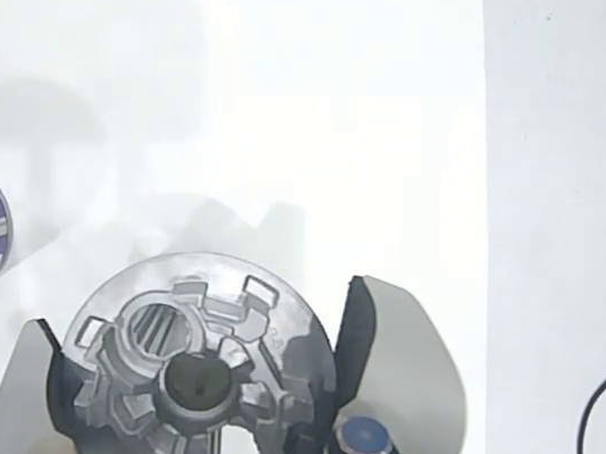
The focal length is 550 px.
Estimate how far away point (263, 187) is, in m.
0.167
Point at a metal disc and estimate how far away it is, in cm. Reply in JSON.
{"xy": [149, 360], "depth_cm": 10.8}
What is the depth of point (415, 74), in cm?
15.7
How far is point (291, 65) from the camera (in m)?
0.156
